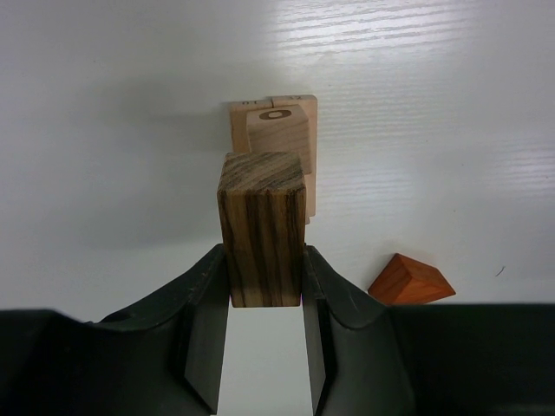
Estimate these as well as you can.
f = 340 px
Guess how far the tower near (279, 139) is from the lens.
About 164 millimeters from the camera.

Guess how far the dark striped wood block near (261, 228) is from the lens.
About 124 millimeters from the camera.

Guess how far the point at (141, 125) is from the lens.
About 198 millimeters from the camera.

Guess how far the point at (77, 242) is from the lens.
About 232 millimeters from the camera.

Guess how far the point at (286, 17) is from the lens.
About 178 millimeters from the camera.

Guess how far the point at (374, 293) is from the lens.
About 265 millimeters from the camera.

